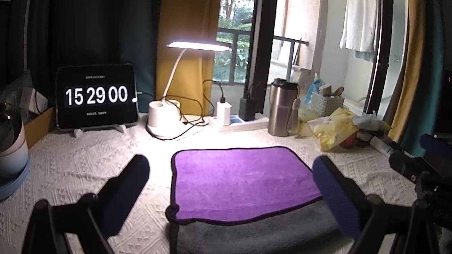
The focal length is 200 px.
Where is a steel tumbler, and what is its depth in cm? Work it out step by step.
Pixel: (282, 109)
Endpoints: (270, 107), (297, 108)
Size in pixels = √((297 - 270)² + (108 - 107)²) = 27 px
Real size ≈ 7.9 cm
Distance from the camera = focal length × real size / size in pixels = 200 × 7.9 / 27 = 58.5 cm
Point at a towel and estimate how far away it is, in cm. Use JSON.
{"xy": [243, 183], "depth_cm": 35.6}
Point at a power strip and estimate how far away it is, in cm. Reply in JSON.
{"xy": [245, 125], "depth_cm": 59.3}
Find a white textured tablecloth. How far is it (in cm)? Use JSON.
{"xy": [80, 170], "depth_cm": 29.4}
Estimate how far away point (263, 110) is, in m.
0.837
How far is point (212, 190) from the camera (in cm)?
32.9
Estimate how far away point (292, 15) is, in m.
2.665
